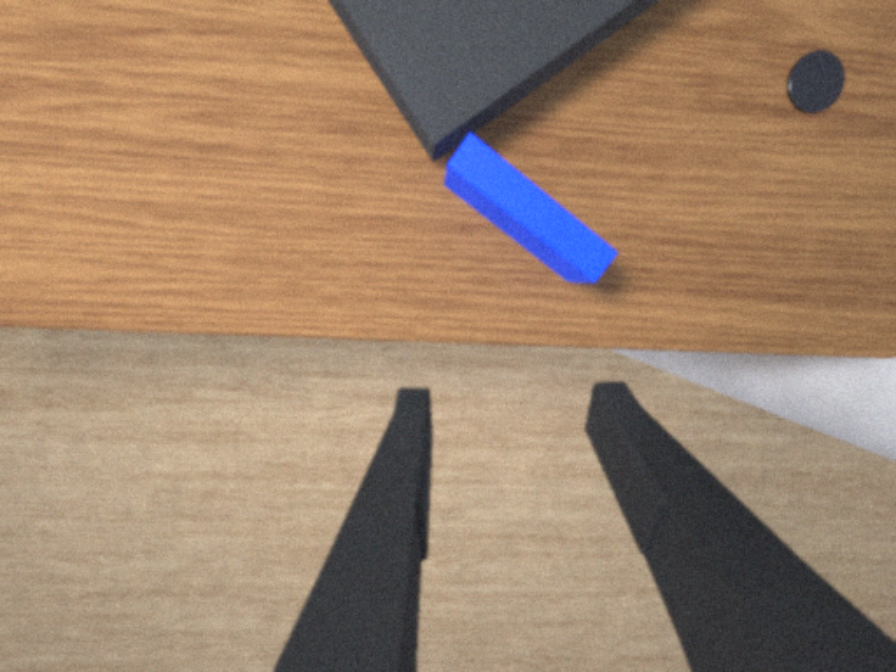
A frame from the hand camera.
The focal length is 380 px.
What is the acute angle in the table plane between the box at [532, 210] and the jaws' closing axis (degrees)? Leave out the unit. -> 38
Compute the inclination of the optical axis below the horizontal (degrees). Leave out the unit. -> 81
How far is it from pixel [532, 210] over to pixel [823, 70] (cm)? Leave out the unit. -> 16
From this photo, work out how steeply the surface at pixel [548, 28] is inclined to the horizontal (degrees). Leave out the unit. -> 0
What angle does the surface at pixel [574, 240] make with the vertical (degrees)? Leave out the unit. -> 90
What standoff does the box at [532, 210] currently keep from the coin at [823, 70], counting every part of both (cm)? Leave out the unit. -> 11
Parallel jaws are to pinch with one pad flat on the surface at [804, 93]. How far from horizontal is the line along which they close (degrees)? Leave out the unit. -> 89
